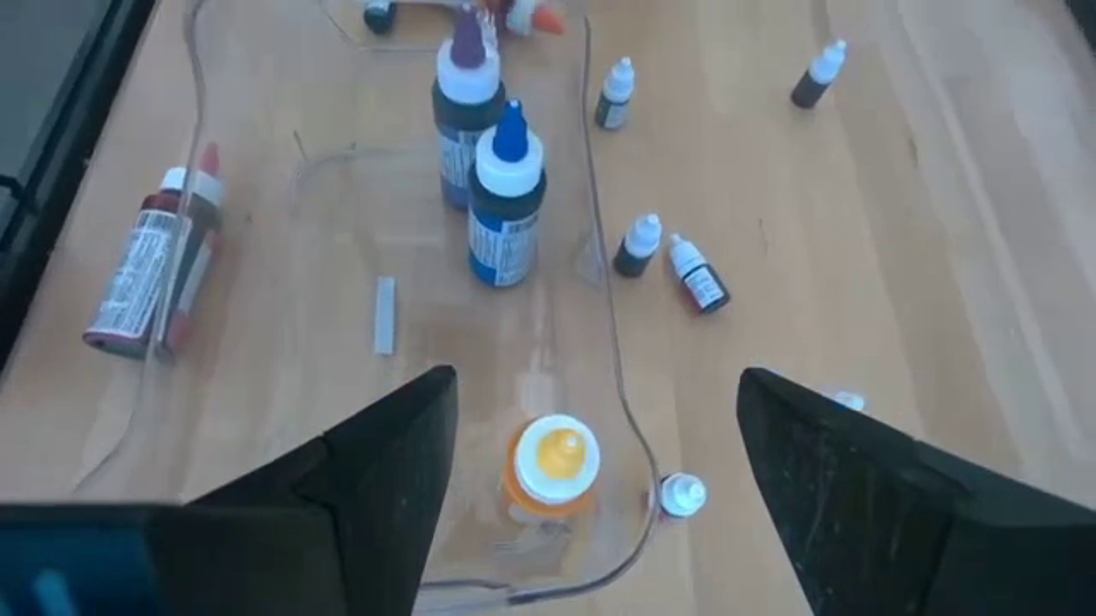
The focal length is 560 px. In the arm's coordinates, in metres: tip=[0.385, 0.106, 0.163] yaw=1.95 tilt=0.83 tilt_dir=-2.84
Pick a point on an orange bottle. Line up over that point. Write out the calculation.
Orange bottle: at (553, 466)
Where the gripper would land: (562, 471)
Offset right in the image ≈ -0.002 m
Offset up in the image ≈ 0.002 m
Image right, in the arm's axes = (cos(yaw), sin(yaw)) = (cos(1.95), sin(1.95)) = (-0.370, 0.929)
Image up, in the arm's axes = (-sin(yaw), cos(yaw)) = (-0.929, -0.370)
Move = offset right × image right + offset up × image up = -0.002 × (-0.370, 0.929) + 0.002 × (-0.929, -0.370) = (-0.001, -0.003) m
Goal = tip + move = (0.385, 0.106) + (-0.001, -0.003) = (0.384, 0.103) m
Length of the move = √((-0.001)² + (-0.003)²) = 0.003 m
Lined up already (within 0.02 m)? 0.003 < 0.02, so yes
